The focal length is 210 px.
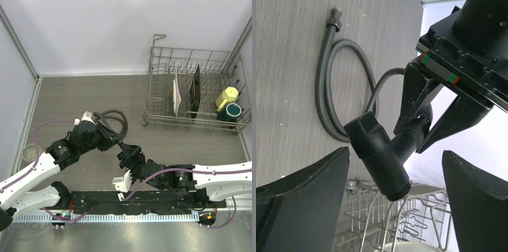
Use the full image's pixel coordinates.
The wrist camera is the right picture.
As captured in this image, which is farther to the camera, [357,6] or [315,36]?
[357,6]

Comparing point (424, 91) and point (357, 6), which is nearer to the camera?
point (424, 91)

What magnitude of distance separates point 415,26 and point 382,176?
2.345ft

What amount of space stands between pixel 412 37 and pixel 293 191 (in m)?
0.73

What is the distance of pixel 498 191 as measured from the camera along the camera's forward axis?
0.07 metres

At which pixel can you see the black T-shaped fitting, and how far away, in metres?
(382, 159), 0.135 metres

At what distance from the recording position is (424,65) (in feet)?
0.48

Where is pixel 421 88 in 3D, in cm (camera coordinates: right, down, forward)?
(3.0, -2.8, 15.8)

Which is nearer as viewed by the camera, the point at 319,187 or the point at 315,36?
the point at 319,187

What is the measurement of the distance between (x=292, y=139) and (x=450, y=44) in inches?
10.93

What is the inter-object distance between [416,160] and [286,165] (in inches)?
20.96

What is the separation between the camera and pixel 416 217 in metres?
0.76

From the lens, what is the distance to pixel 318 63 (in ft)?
1.18

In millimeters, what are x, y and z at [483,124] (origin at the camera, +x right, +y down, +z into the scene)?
(343, -6, 679)

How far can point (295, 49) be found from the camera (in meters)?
0.32

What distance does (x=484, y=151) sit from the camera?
67.1cm

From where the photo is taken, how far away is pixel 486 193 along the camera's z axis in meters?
0.07

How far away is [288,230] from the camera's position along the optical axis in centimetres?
6.8
